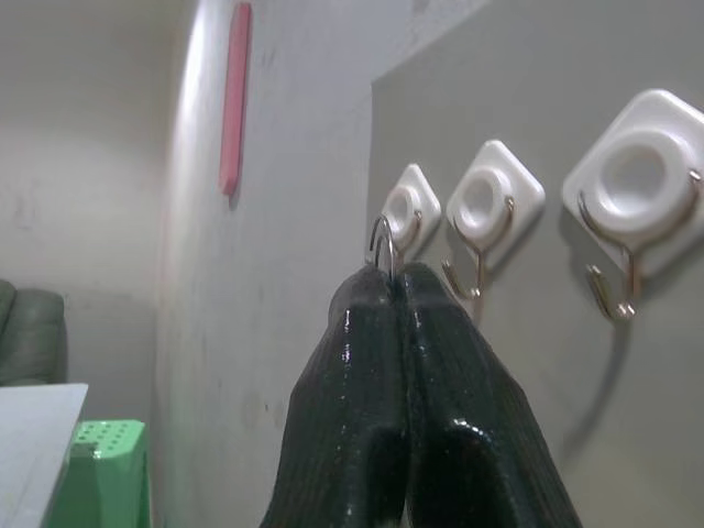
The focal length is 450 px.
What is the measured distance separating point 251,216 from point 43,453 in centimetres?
53.0

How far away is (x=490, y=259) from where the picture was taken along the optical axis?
18.8cm

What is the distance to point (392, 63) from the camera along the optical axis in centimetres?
27.2

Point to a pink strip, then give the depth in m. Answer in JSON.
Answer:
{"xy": [233, 99], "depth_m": 0.651}

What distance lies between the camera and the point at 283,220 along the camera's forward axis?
46.0cm

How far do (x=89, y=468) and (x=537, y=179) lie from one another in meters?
1.031

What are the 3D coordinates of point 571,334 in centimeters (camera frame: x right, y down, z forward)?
(7.9, 2.7, 15.9)

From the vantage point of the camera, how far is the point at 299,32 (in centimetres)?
43.1

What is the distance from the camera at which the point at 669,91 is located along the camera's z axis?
13.0 centimetres

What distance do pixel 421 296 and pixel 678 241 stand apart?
0.096 m

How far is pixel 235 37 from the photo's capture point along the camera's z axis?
64.9cm

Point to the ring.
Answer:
[384, 248]

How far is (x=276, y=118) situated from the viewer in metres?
0.489

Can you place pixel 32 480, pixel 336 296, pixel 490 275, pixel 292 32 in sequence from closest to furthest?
pixel 336 296 < pixel 490 275 < pixel 292 32 < pixel 32 480

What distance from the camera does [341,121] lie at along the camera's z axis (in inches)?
13.40

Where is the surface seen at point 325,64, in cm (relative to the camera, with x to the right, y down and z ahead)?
(-2.2, -16.3, 37.2)

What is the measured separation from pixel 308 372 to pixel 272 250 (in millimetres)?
431

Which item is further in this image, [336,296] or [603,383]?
[603,383]

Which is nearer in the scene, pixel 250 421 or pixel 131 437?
pixel 250 421
